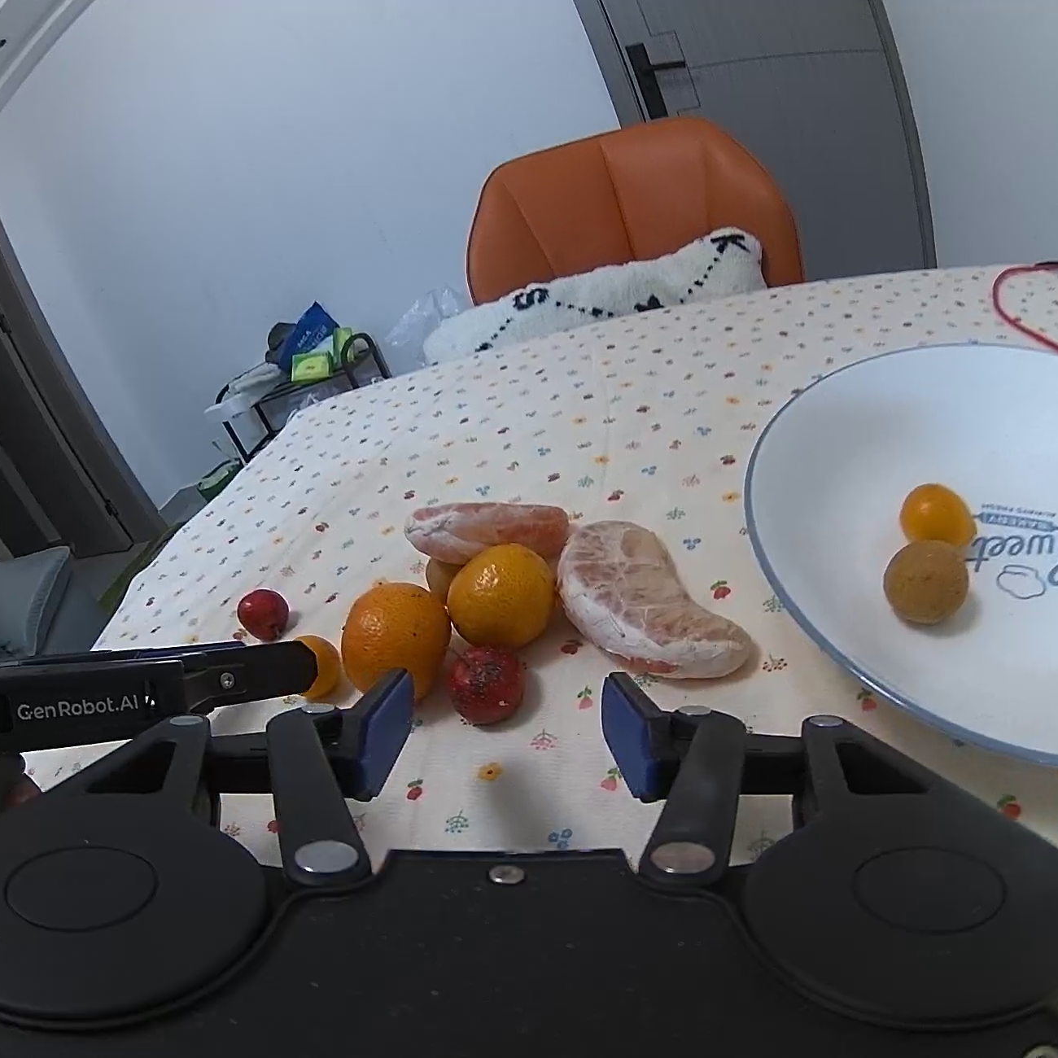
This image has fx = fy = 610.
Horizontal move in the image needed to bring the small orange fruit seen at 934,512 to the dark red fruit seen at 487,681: left.
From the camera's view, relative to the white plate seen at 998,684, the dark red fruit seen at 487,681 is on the left.
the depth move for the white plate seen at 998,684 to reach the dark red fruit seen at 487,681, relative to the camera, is farther
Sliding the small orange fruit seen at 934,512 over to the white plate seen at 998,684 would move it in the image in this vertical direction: down.
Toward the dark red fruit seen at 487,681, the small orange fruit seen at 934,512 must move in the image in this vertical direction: down.
